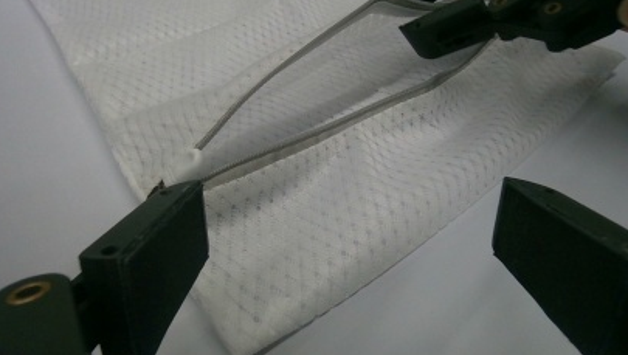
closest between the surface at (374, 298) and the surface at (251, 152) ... the surface at (374, 298)
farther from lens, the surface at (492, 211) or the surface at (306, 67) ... the surface at (306, 67)
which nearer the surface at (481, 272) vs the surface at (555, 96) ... the surface at (481, 272)
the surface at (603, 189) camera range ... 16 cm
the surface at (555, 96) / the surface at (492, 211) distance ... 10 cm
